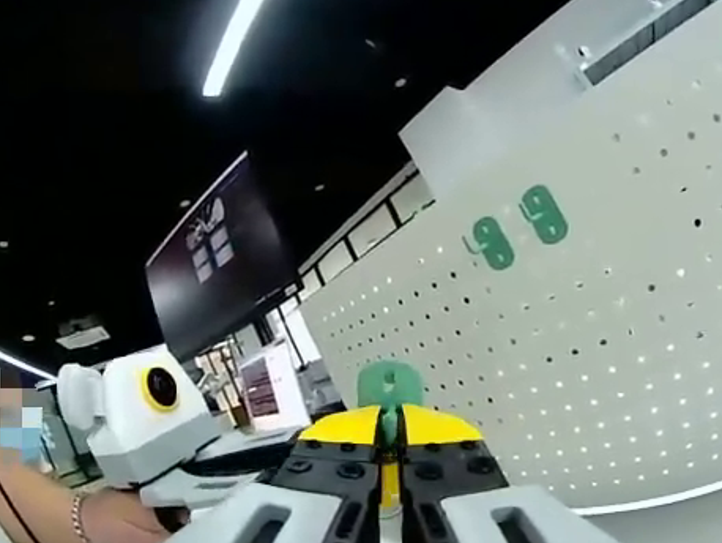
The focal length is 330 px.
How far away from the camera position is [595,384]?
0.695 feet

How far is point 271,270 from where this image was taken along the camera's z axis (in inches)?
27.06

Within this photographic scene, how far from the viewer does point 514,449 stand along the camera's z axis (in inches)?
11.20

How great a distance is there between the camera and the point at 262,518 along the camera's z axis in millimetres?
51

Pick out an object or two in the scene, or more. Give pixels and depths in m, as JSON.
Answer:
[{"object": "plates", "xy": [544, 215], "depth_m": 0.219}, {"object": "dark monitor", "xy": [216, 273], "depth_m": 0.776}]

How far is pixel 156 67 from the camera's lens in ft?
5.05

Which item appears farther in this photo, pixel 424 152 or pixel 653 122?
pixel 424 152

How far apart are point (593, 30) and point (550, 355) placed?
2.82 m

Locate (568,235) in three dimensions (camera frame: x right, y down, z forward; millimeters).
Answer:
(150, -24, 209)

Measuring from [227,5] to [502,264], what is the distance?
2105 mm

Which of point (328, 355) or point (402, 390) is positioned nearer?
point (402, 390)

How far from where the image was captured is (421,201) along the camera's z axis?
382.2 centimetres

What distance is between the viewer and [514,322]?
0.26 metres

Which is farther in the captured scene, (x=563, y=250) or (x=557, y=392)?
(x=557, y=392)

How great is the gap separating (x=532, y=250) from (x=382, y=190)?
13.218 feet

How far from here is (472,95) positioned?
254.3 cm

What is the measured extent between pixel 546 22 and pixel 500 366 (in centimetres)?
294.5

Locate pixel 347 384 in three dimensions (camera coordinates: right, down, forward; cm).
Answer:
(-2.1, 16.8, 47.8)
